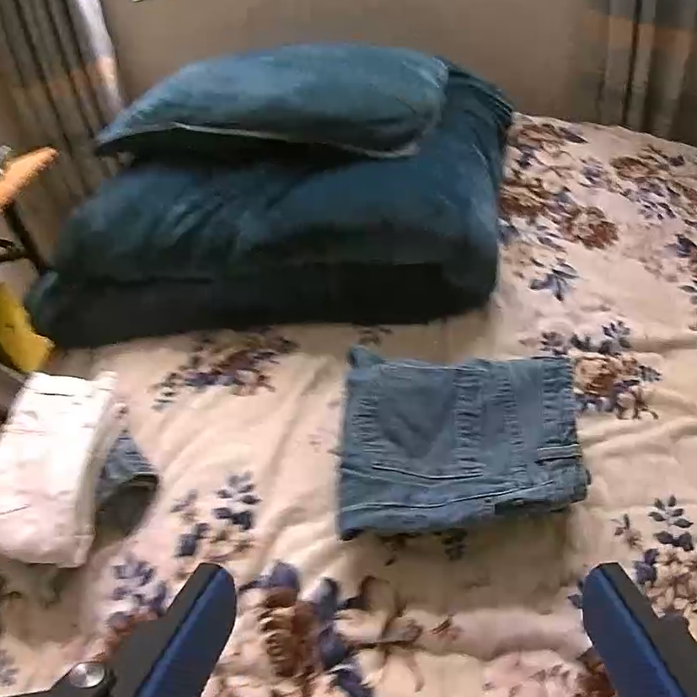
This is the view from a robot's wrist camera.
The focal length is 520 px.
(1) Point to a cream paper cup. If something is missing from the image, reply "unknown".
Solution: unknown
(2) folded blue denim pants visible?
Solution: Yes.
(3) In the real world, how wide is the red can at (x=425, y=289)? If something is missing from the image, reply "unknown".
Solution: unknown
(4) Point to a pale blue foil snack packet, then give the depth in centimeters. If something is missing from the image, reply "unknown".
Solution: unknown
